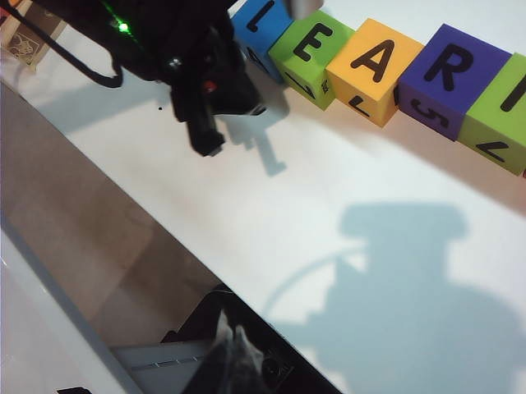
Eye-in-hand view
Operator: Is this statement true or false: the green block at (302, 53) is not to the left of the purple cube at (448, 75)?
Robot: False
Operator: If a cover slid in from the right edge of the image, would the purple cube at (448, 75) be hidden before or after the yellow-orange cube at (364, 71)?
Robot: Before
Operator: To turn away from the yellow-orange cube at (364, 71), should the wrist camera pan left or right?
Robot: Left
